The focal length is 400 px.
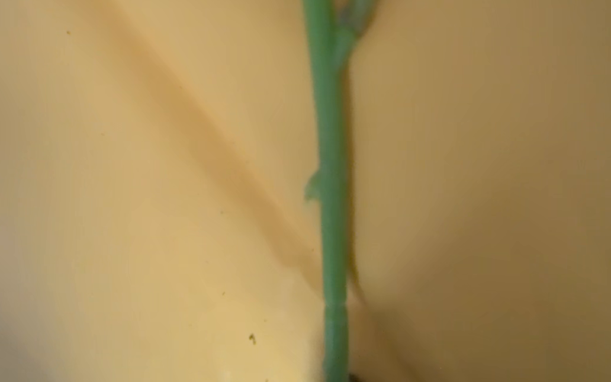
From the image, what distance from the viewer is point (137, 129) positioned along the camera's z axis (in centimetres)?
10.7

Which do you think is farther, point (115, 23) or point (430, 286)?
point (115, 23)

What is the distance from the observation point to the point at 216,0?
0.083 metres

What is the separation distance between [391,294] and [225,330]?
0.053 metres

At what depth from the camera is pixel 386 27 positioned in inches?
2.74

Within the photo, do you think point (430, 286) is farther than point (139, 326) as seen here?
No

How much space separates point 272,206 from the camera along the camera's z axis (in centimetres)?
9.4

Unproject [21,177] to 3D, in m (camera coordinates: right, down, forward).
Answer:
(-0.108, -0.005, 0.158)

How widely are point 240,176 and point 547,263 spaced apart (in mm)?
65

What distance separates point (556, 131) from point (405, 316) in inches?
1.74

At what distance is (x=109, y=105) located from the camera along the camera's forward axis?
111 mm

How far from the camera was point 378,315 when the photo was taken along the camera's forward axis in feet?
0.284

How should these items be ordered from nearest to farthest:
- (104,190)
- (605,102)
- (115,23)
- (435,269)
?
(605,102) < (435,269) < (115,23) < (104,190)

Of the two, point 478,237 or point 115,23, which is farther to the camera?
point 115,23

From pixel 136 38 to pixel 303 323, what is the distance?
0.076m

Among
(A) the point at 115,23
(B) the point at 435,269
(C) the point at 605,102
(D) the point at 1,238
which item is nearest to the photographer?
(C) the point at 605,102

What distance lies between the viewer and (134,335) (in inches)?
5.50

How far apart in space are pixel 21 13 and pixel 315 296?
12.0cm

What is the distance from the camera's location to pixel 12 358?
0.230 m

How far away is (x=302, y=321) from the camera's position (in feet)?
0.327

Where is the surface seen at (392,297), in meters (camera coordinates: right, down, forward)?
(0.018, 0.021, 0.083)

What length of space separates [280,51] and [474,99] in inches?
1.52

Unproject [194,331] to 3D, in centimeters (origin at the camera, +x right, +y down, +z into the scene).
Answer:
(-3.3, 3.9, 12.1)
